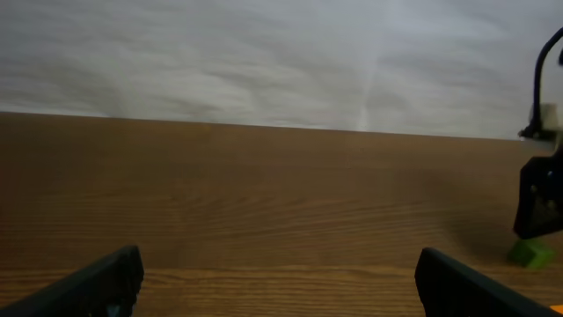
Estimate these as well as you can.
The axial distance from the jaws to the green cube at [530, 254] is 201 mm.
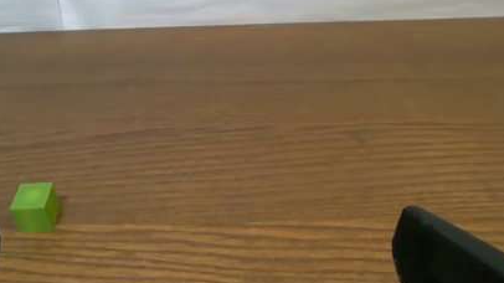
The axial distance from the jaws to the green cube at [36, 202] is 160 mm.
